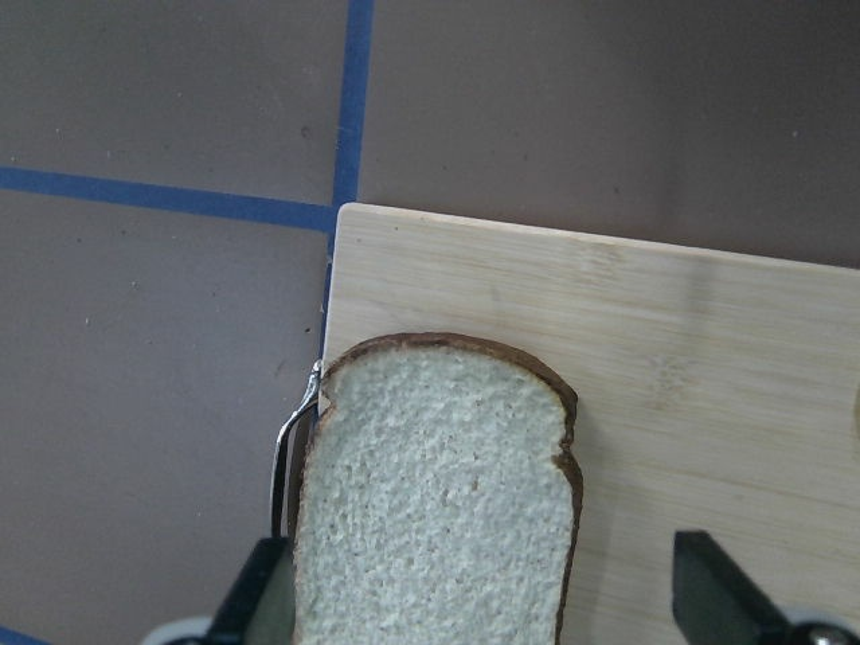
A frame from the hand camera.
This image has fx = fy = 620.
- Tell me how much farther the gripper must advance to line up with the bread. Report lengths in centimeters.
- ~6.1 cm.
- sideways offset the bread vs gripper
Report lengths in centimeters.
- Left: 0.9 cm.
